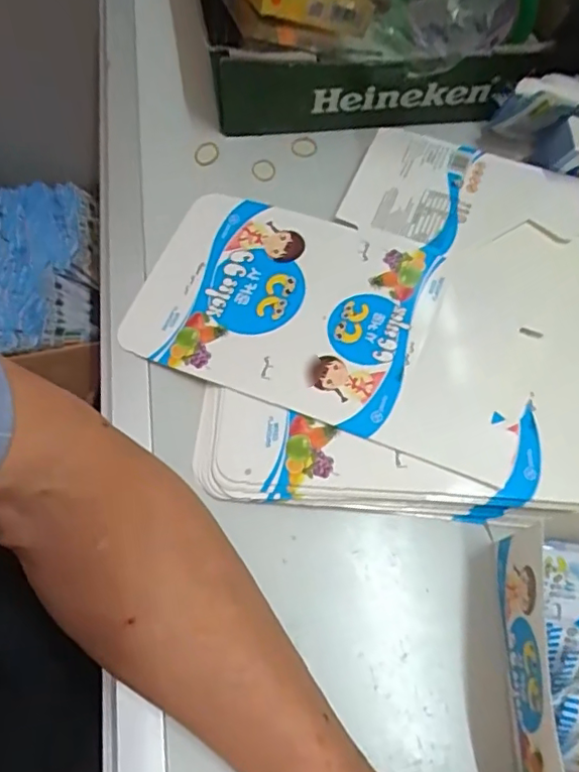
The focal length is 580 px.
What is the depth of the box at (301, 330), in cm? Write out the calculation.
Edge pixels: (142, 285), (403, 379)
Actual span ≈ 18.1 cm
Span in pixels = sqrt((403 - 142)^2 + (379 - 285)^2) = 277 px
Depth = focal length * actual span / span in pixels = 580 * 18.1 / 277 = 37.9 cm
